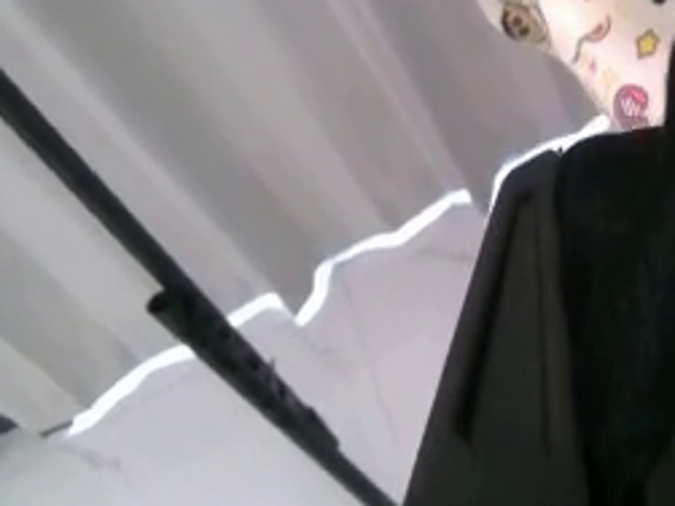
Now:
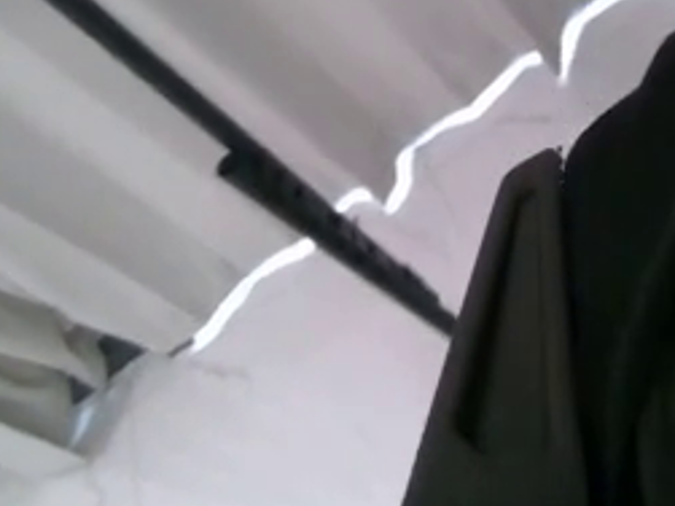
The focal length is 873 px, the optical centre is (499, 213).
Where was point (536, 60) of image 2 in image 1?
[464, 198]
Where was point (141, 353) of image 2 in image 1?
[11, 429]
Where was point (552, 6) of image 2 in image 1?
[488, 151]
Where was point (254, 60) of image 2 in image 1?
[190, 157]
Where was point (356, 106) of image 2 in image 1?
[283, 214]
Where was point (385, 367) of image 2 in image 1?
[267, 483]
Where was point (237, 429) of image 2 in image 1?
out of view
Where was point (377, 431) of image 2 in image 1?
out of view
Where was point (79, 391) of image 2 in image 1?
out of view
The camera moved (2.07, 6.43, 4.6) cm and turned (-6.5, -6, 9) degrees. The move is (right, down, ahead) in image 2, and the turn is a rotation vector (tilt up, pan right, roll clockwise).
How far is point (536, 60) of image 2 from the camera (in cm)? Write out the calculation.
Match in image 1: (464, 198)
Lens distortion: small
With the camera's turn undone = (464, 198) rotated by (6.5, 6, -9) degrees = (546, 97)
Disparity in y = 97 - 60 = 37 px
Pixels from centre = 97 - 213 = -116 px
Depth = (focal length × move down - pixels from centre × move ahead) / disparity = (873 × 6.43 - (-116) × 4.6) / 37 = (5613.39 - (-533.6)) / 37 = 6146.99 / 37 = 166.1 cm
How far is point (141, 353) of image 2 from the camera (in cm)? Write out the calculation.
Match in image 1: (11, 429)
Lens distortion: too large to triangulate
Depth ≈ 176.7 cm
